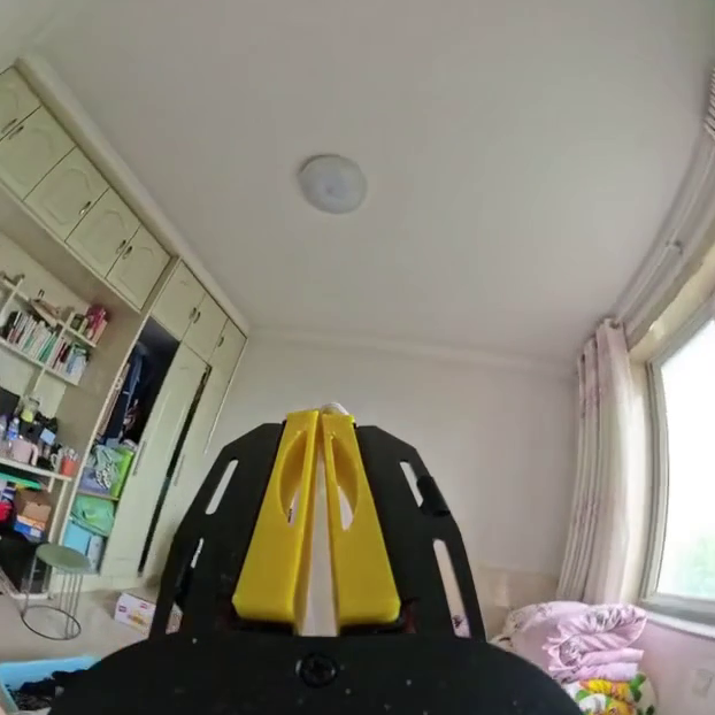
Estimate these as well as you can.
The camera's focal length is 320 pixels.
the spot at pixel column 432, row 279 depth:
2.8 m
camera depth of the spot at pixel column 475, row 290:
2.8 m
range the spot at pixel column 177, row 144 to the spot at pixel column 475, row 290:
2.6 m
greater camera distance (the spot at pixel column 147, row 408, the spot at pixel column 225, row 374):
the spot at pixel column 225, row 374
depth to the spot at pixel column 497, row 545:
2.6 m
the spot at pixel column 177, row 144 z distance from camera:
1.9 m
distance from camera to the spot at pixel column 90, row 304:
2.4 m
